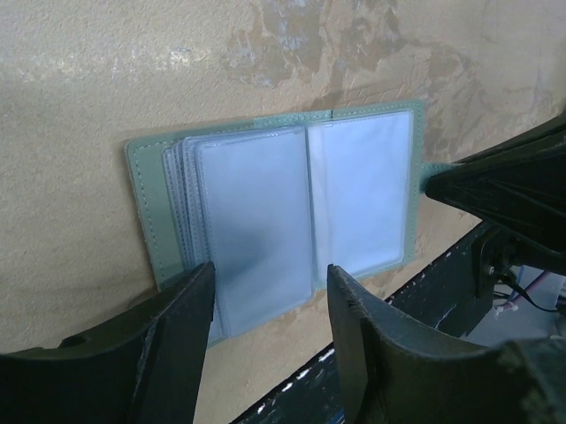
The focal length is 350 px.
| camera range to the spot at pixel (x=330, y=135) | 17.3 cm. |
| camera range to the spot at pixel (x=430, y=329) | 8.1 cm. |
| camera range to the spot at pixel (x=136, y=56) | 12.5 cm. |
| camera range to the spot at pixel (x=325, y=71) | 18.2 cm. |
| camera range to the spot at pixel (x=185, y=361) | 10.4 cm. |
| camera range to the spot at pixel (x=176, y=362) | 9.5 cm. |
